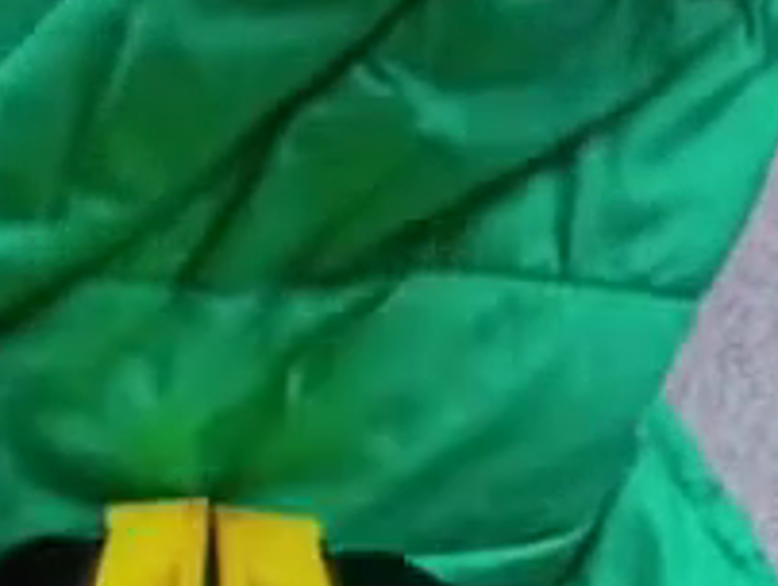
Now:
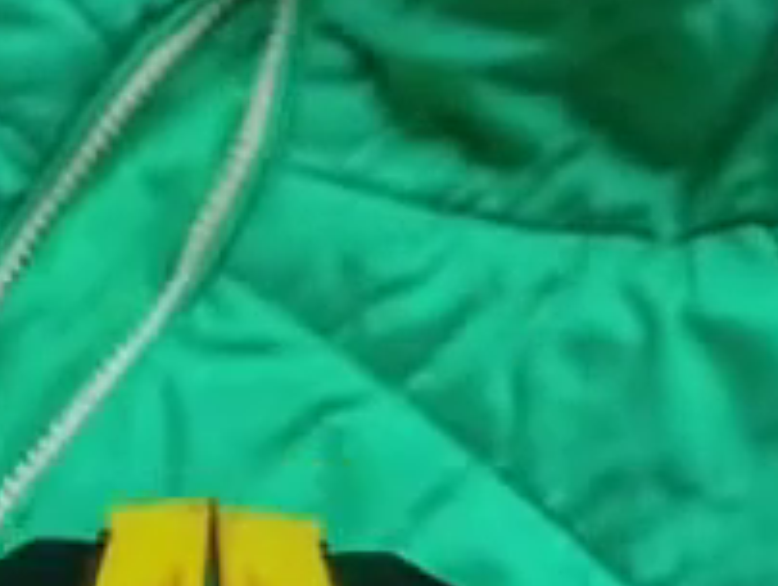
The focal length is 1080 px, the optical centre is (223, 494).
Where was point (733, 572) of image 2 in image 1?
out of view
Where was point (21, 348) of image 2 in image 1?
out of view
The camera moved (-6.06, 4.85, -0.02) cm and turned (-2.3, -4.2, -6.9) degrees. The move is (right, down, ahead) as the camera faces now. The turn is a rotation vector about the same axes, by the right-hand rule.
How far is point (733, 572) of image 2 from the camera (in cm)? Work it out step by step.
Same point in image 1: out of view, so can't triangulate
Depth by eye ~ 15.2 cm
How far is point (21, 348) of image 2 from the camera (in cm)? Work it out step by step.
Same point in image 1: out of view, so can't triangulate
Depth by eye ~ 16.2 cm
